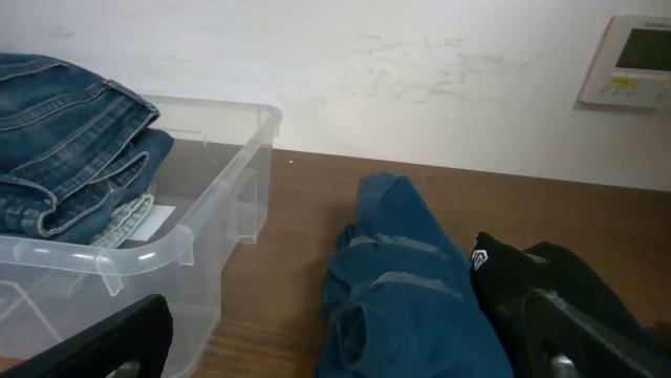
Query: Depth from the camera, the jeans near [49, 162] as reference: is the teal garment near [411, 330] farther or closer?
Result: closer
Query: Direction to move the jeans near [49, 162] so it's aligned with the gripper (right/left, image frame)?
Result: right
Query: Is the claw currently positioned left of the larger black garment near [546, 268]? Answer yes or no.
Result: Yes.
